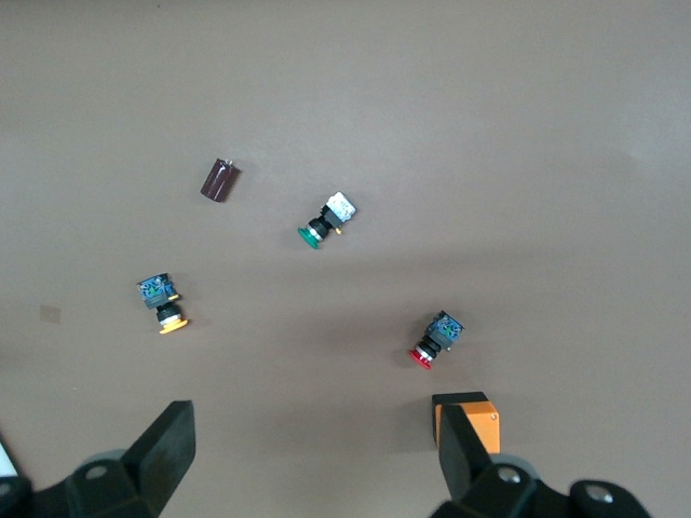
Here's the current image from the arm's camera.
At full length, the maroon cylinder at (224,173) measures close to 56 mm.
The maroon cylinder at (224,173) lies at roughly 539 mm from the camera.
The maroon cylinder at (224,173) is approximately 32 mm in width.
